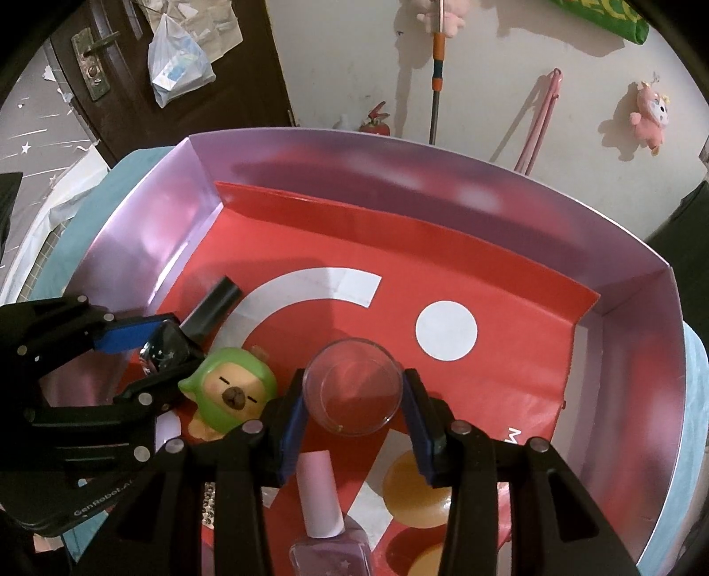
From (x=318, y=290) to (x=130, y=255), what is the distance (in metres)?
0.135

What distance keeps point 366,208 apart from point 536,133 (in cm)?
97.9

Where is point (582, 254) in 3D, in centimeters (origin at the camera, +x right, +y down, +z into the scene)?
(11.5, -2.7, 10.0)

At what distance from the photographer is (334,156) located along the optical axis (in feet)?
0.405

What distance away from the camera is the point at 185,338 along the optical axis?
128 mm

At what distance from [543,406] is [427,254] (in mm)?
104

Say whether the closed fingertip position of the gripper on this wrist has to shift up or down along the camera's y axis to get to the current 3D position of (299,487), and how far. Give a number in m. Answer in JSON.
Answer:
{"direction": "down", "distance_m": 0.043}

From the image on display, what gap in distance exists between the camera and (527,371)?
0.385ft

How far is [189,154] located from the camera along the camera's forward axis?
0.147 meters

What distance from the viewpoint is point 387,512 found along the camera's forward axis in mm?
100

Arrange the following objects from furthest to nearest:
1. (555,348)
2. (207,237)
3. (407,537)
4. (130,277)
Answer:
(207,237)
(130,277)
(555,348)
(407,537)

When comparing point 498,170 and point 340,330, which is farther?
point 340,330

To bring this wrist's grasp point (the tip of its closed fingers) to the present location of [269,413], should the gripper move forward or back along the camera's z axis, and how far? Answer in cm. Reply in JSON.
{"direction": "back", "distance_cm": 4.0}

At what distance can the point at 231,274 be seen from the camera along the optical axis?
0.163m

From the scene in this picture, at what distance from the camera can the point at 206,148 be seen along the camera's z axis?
5.69 inches

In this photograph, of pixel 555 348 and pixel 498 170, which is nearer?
pixel 498 170

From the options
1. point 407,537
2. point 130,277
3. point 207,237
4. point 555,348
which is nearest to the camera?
point 407,537

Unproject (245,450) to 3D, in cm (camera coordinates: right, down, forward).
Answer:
(-3.1, 4.0, 6.5)

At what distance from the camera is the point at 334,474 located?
4.39 inches

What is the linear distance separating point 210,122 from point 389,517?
109.2 centimetres

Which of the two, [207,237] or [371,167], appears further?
[207,237]

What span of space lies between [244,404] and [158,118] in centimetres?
90.7

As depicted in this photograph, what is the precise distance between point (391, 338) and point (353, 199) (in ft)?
0.258

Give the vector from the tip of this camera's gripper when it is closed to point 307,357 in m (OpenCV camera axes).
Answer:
(-0.025, -0.011, 0.008)

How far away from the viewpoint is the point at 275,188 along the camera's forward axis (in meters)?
0.159

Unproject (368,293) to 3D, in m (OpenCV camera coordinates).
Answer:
(0.007, -0.008, 0.147)

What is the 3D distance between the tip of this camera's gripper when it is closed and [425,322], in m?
0.046
